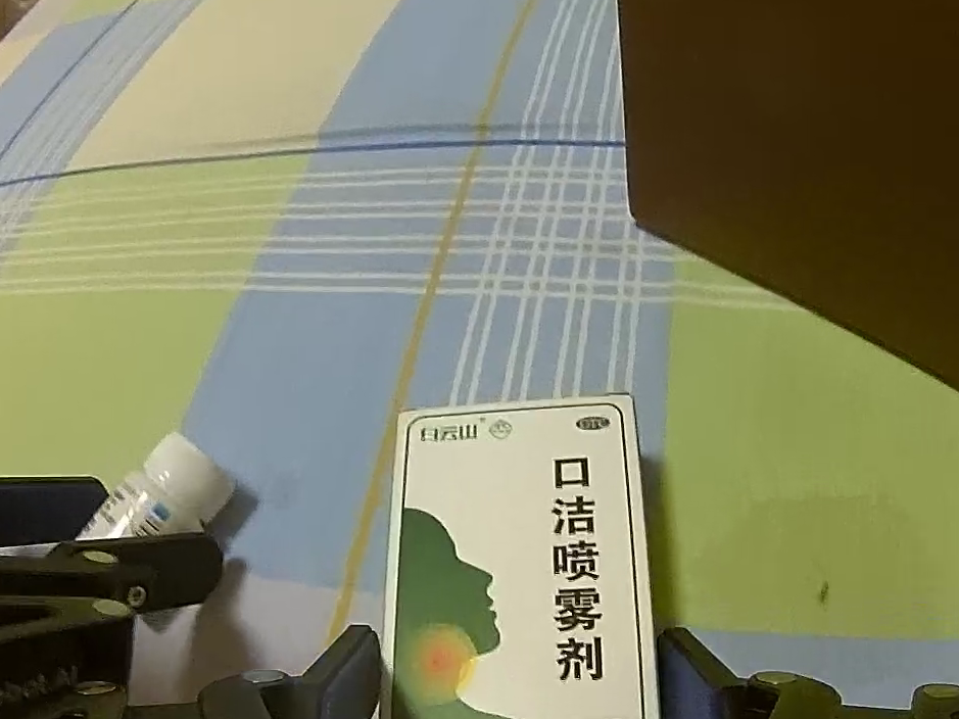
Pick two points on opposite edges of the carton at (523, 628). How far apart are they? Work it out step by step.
Physical span ≈ 4.7 cm
Opposite edges: (384, 636), (651, 622)
Apparent span = √((651 - 384)² + (636 - 622)²) = 267 px
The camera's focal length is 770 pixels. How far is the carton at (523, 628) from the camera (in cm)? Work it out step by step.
Distance from the camera = focal length × physical span / apparent span = 770 × 4.7 / 267 = 13.6 cm
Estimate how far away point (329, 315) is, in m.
0.239
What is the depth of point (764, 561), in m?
0.182
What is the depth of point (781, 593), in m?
0.177
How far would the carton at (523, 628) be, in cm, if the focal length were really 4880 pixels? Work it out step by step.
Distance from the camera = focal length × physical span / apparent span = 4880 × 4.7 / 267 = 85.9 cm
